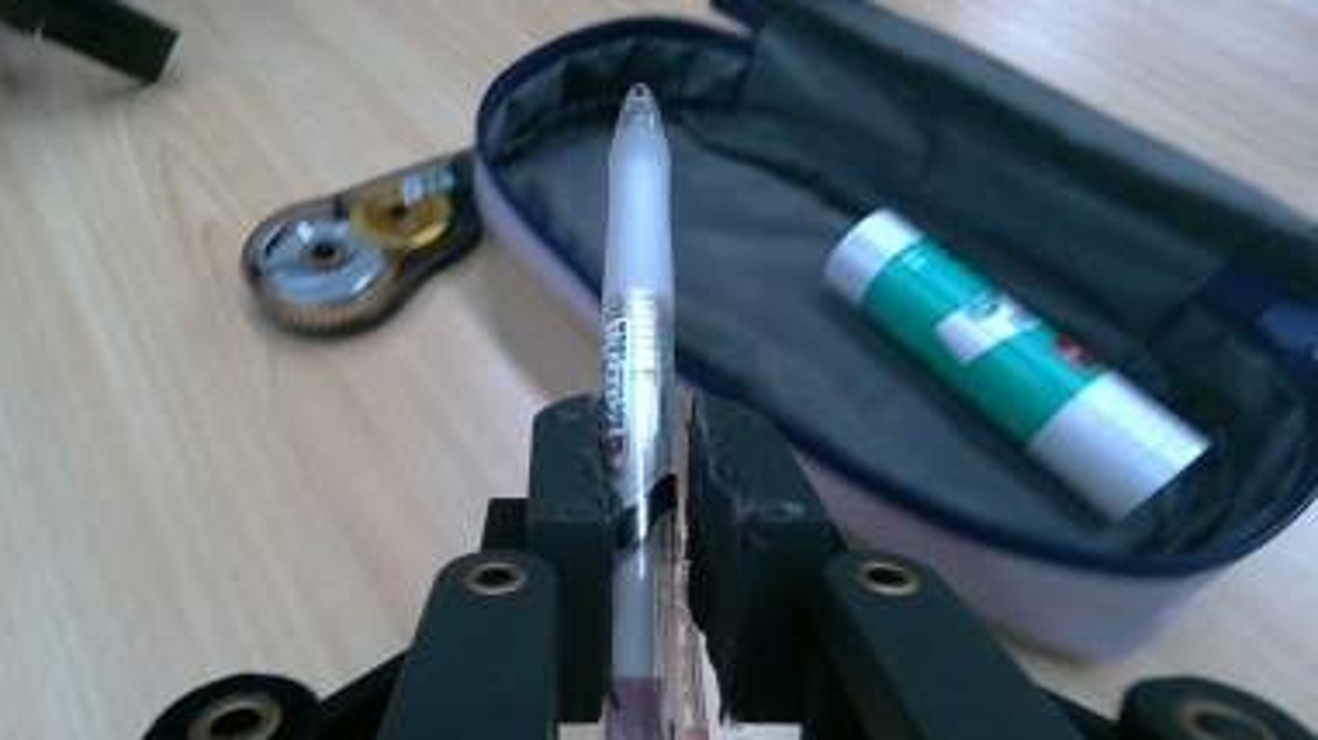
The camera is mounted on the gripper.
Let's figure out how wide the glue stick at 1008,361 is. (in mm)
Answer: About 26 mm, judging by the image.
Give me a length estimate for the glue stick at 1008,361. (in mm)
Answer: I'd put the glue stick at 1008,361 at 95 mm.
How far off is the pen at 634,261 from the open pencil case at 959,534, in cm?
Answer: roughly 8.5 cm
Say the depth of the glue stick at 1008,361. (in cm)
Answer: 18.3 cm or so.
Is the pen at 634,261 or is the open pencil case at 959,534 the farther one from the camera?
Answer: The open pencil case.
